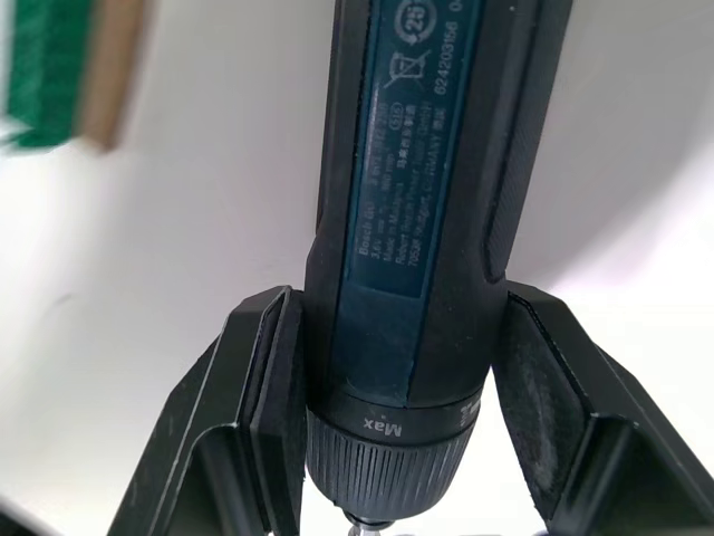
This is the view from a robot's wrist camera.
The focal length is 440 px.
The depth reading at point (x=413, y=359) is 7.4 cm.
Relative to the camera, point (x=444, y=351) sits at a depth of 7.4 cm.
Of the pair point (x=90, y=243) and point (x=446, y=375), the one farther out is point (x=90, y=243).
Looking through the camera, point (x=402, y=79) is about 6.1 cm away.
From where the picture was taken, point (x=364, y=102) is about 6.4 cm away.
